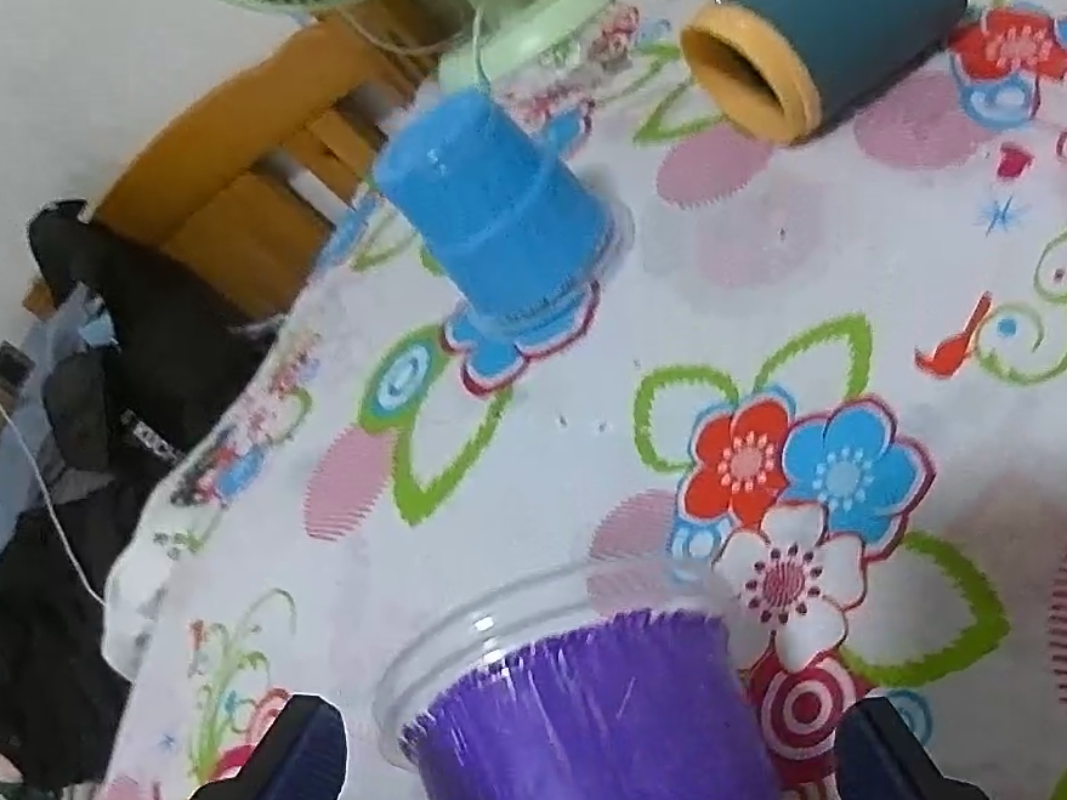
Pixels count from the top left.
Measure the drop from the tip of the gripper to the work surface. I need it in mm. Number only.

47

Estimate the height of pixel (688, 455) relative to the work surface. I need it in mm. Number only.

0

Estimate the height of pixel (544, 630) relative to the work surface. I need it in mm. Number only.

69

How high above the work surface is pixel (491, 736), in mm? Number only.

68

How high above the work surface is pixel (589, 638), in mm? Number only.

66

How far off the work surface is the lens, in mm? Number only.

157

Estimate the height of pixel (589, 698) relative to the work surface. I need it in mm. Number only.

64

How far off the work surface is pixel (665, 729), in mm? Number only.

55

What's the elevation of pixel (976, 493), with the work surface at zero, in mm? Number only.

0

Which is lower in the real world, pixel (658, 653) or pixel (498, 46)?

pixel (498, 46)

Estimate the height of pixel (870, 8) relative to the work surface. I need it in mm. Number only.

37

